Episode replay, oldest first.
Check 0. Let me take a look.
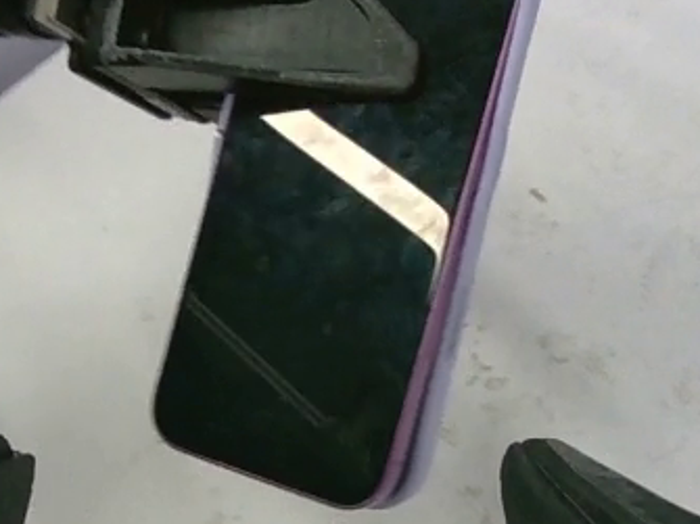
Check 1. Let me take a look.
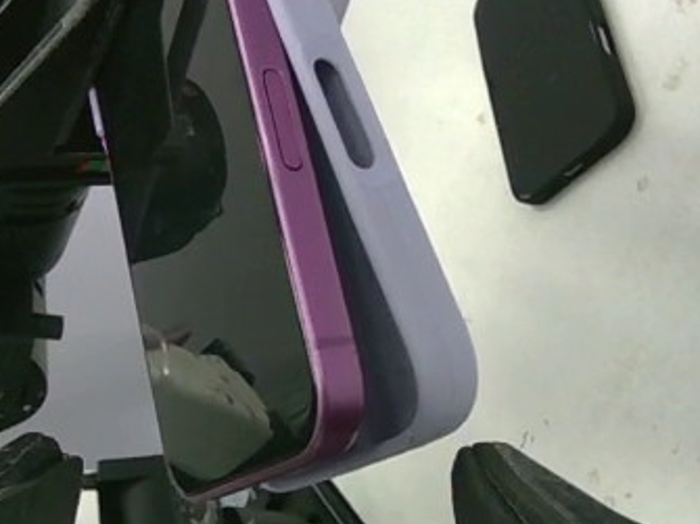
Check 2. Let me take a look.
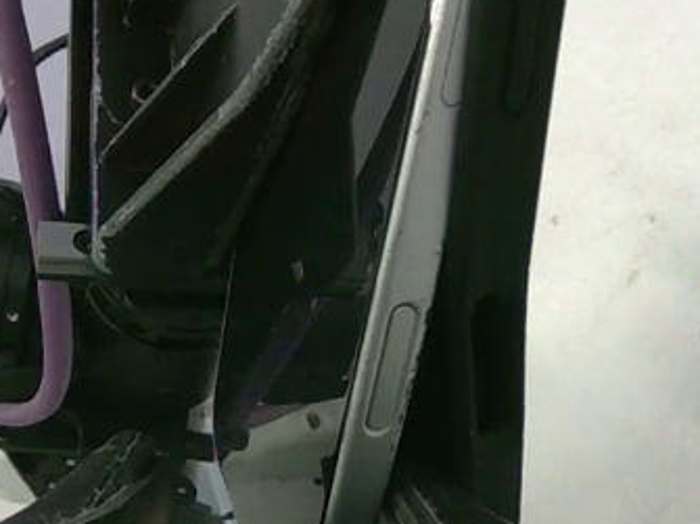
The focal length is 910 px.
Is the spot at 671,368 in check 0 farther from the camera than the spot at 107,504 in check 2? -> yes
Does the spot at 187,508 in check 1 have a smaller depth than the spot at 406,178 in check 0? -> no
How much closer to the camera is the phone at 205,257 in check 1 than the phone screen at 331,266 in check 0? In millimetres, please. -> 67 millimeters
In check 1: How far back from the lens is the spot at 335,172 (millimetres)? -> around 141 millimeters
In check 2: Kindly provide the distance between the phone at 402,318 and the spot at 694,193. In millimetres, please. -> around 383 millimeters
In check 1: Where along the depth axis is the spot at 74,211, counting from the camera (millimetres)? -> around 311 millimeters
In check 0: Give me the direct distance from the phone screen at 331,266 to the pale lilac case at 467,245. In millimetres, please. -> around 34 millimeters
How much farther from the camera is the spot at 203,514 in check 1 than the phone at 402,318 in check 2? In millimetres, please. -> 398 millimeters
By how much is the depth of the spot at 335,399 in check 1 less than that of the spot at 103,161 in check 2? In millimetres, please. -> 46 millimeters
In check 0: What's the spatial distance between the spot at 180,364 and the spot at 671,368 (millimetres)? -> around 262 millimeters
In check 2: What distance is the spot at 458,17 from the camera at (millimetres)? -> around 96 millimeters
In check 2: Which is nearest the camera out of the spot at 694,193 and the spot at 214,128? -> the spot at 214,128
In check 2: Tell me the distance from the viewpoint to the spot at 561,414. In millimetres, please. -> around 464 millimeters
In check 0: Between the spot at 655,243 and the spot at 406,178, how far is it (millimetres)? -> around 269 millimeters
